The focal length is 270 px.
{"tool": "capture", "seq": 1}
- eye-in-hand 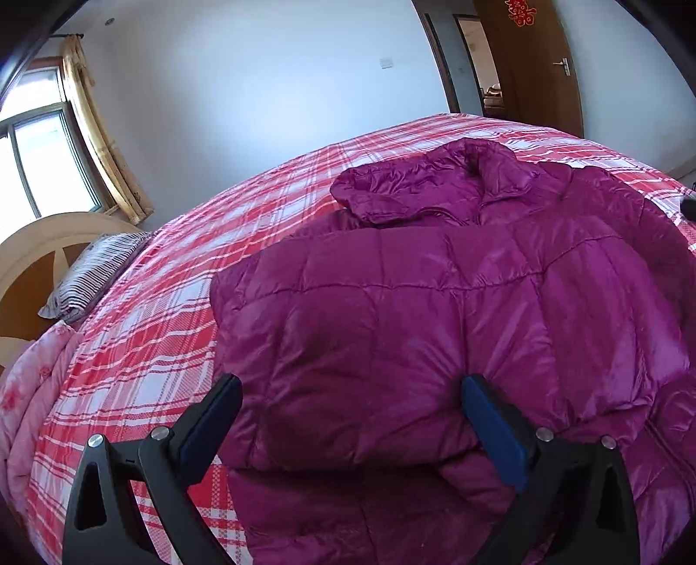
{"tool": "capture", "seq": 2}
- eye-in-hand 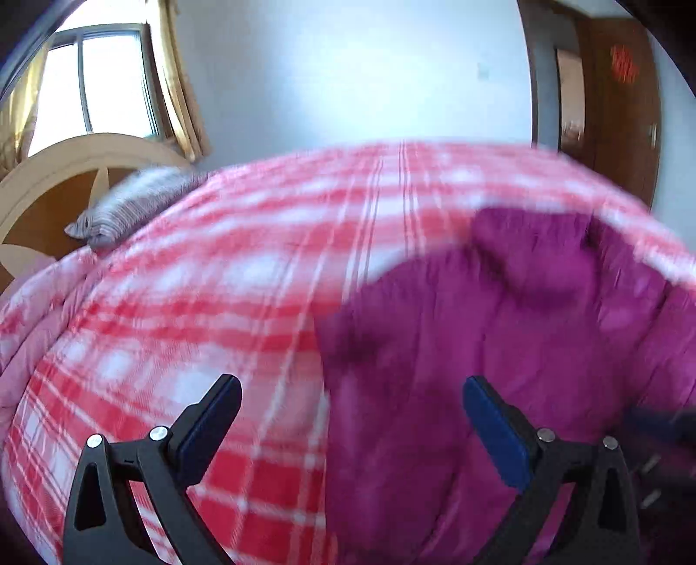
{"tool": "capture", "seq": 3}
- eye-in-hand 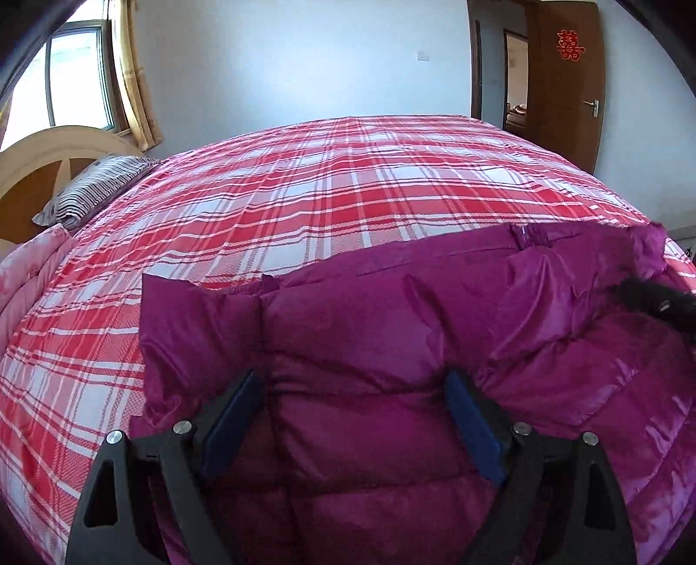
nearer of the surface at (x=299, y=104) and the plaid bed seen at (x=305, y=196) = plaid bed seen at (x=305, y=196)
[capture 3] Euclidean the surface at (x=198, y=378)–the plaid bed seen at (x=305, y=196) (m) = 0.270
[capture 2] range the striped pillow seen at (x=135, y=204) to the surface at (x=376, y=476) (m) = 1.043
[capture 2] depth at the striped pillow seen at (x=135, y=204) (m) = 0.672
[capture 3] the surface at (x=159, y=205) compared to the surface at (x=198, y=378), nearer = surface at (x=198, y=378)
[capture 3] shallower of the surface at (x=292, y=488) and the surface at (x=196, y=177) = surface at (x=292, y=488)
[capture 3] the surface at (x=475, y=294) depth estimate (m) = 0.134
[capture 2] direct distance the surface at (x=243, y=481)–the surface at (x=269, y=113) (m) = 2.198
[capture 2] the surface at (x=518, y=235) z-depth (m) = 0.253
